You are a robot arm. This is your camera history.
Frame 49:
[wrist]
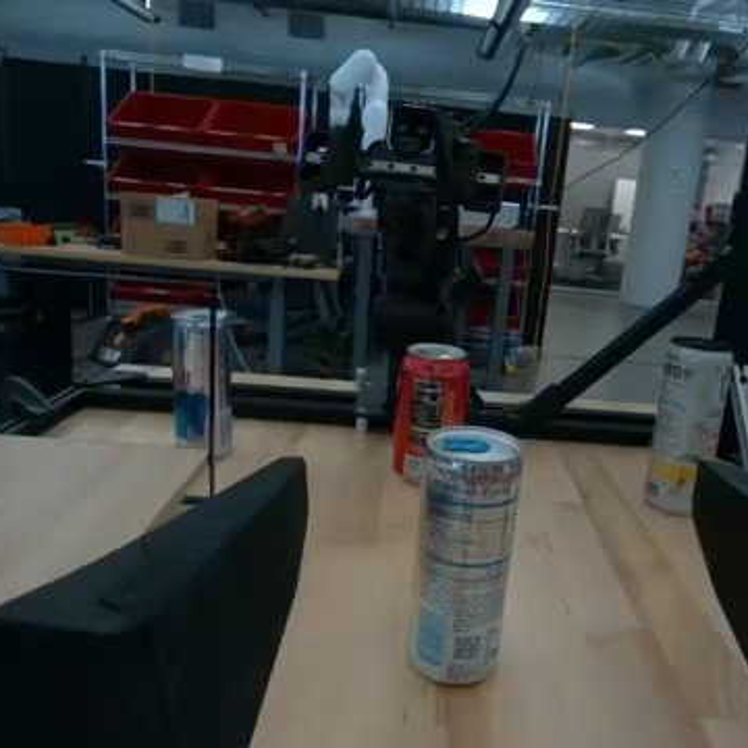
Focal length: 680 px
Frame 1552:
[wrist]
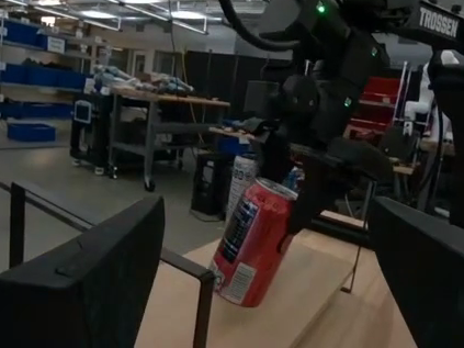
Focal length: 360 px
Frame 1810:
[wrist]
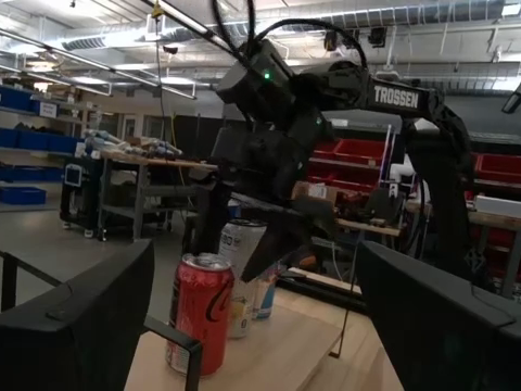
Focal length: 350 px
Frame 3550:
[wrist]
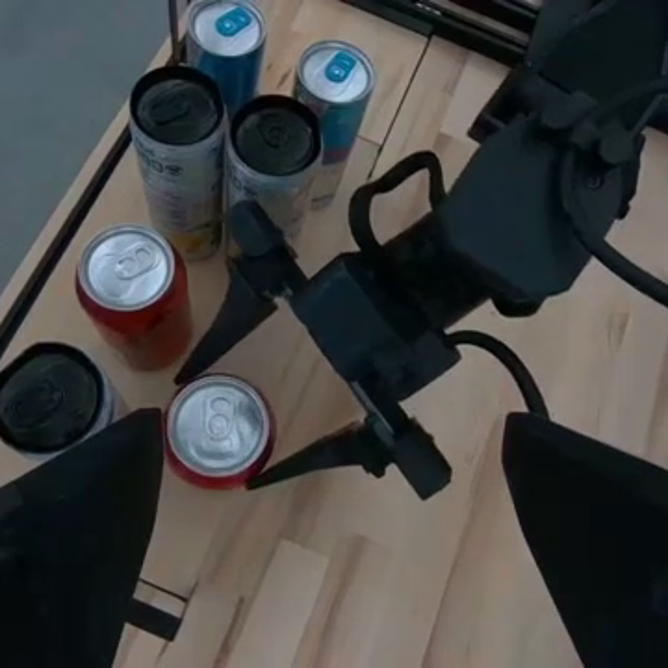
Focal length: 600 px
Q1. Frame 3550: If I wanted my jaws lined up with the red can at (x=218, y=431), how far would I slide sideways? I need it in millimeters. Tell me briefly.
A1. For the red can at (x=218, y=431): 53mm to the left.

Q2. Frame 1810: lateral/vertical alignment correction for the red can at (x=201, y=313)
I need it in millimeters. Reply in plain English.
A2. Needs 42mm to the left and 176mm down to point at the red can at (x=201, y=313).

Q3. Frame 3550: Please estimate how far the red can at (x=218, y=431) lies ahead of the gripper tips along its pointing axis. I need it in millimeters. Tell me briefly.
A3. Approx. 192mm.

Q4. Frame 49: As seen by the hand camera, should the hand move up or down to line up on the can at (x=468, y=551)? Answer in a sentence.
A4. I'd say down.

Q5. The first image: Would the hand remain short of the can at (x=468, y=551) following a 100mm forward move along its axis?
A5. yes

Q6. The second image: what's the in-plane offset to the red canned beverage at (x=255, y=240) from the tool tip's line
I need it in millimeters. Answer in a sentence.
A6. Jog 0mm to the left and 136mm down.

